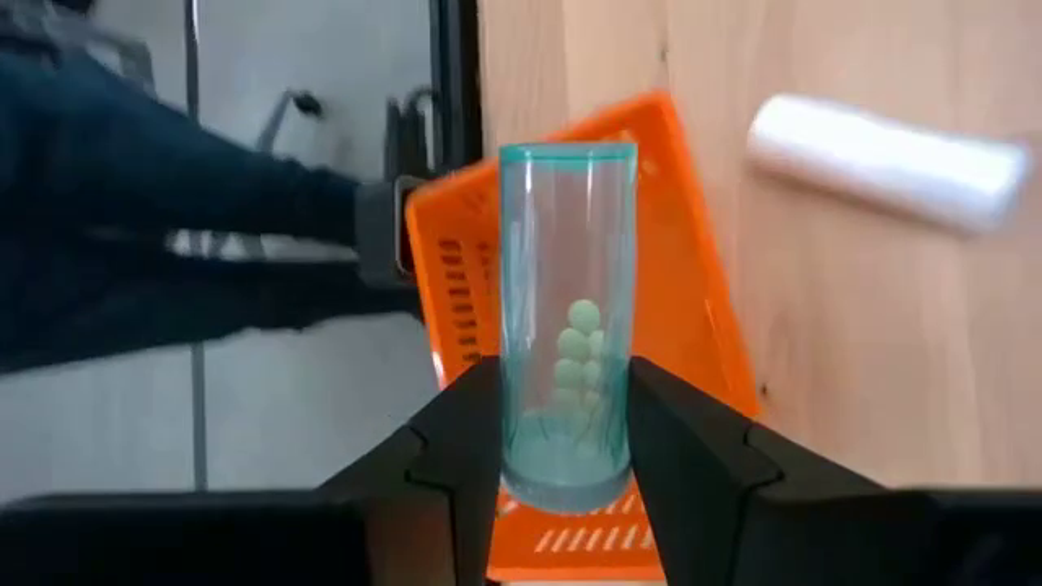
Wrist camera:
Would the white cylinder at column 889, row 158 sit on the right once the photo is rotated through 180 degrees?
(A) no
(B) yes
A
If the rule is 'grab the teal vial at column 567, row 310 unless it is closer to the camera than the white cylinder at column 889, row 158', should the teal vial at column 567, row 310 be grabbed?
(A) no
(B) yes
A
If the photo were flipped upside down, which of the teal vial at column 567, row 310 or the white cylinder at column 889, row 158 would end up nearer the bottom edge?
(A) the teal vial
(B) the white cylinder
B
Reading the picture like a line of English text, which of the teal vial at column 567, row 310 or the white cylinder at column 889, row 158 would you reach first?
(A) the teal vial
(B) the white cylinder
A
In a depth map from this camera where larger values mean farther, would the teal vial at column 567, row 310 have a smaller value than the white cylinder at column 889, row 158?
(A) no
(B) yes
B
